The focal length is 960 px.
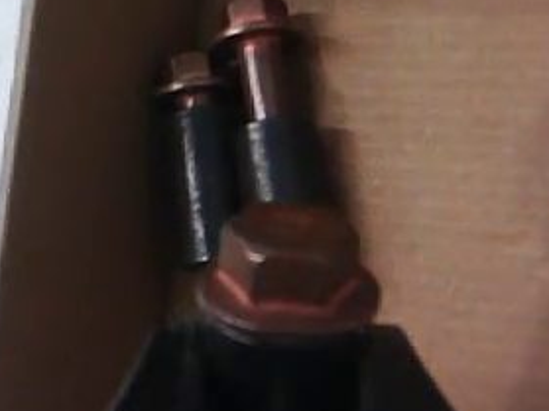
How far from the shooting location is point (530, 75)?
0.184m

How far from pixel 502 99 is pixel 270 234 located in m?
0.095

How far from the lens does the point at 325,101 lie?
206mm

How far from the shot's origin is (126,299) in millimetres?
201

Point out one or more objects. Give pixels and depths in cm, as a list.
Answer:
- cardboard box [60,111]: 18.4 cm

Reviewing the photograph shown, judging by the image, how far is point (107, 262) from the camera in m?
0.195

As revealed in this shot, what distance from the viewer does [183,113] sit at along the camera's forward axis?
20.6 cm

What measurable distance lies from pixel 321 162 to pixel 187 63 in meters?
0.037

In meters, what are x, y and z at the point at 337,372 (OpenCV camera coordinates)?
(0.007, 0.018, 0.106)

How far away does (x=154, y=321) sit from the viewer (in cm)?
21.0

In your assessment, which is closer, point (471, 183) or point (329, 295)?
point (329, 295)

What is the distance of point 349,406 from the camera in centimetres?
10.8

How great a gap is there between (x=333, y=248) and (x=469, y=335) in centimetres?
8.7

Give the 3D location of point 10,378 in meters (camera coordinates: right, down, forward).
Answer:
(-0.048, 0.032, 0.180)

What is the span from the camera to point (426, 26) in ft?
0.644

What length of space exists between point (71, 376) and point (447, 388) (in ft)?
0.238

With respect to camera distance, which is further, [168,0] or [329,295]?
[168,0]
